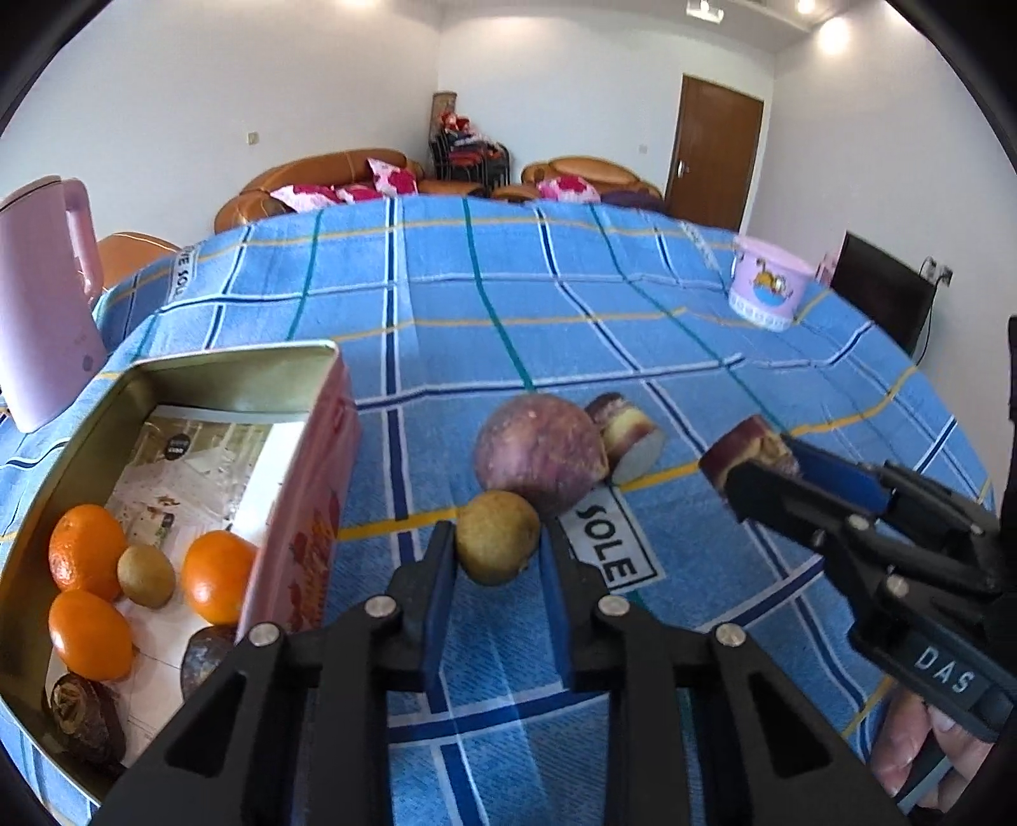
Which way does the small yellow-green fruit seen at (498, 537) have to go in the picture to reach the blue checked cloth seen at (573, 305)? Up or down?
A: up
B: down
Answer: A: up
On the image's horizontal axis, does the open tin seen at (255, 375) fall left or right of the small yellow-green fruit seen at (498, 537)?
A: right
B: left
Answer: B: left
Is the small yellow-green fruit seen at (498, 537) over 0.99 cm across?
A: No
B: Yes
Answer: B: Yes
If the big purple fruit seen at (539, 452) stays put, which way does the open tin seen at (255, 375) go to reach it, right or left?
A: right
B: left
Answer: A: right
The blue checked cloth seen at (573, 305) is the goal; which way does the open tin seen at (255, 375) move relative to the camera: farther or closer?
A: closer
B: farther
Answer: B: farther
